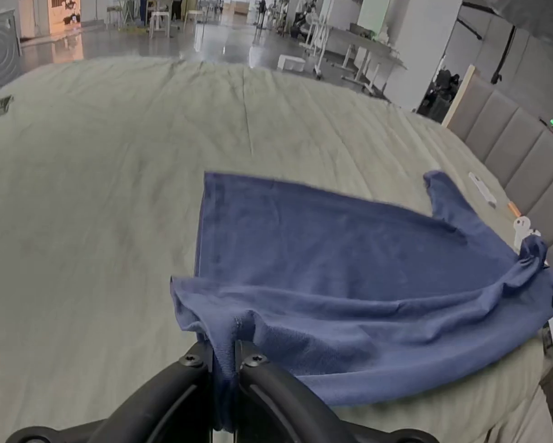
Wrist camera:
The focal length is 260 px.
The distance from the camera to the shirt seen at (344, 288) comes out to 28.5 cm.
In this image, the depth of the spot at pixel (38, 259) is roughly 19.4 cm.
The distance from the camera to the spot at pixel (61, 131) is 35.0 cm.
The spot at pixel (198, 123) and the spot at pixel (8, 222) differ in depth, and the closer of them is the spot at pixel (8, 222).
From the camera's viewpoint, the farther of the spot at pixel (81, 392) and the spot at pixel (192, 25) is the spot at pixel (192, 25).
In the real scene, the shirt seen at (344, 288) and the spot at pixel (198, 123) are separated by 38.9 cm, point to point.
In the real scene, the spot at pixel (38, 259) and the spot at pixel (192, 25) are separated by 634.0 cm, point to point.
Looking through the camera, the spot at pixel (401, 224) is about 40.9 cm away.
